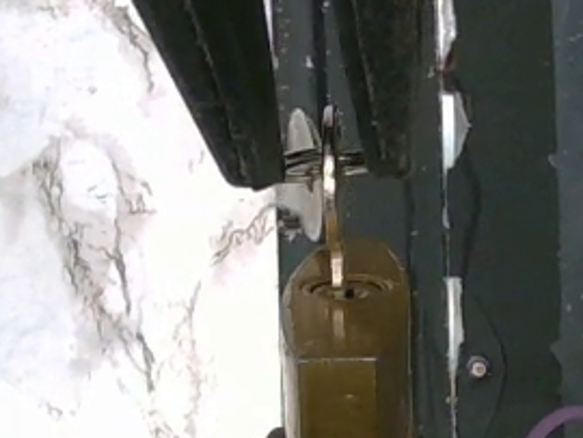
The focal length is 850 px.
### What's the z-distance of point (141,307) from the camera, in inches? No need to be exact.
It's about 17 inches away.

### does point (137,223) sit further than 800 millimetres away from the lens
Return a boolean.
false

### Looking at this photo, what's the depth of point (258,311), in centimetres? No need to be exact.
Point (258,311) sits about 44 centimetres away.

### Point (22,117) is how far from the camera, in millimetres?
Looks like 443 millimetres.

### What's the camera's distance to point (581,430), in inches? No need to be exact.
It's roughly 17 inches from the lens.

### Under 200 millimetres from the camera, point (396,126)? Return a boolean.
true

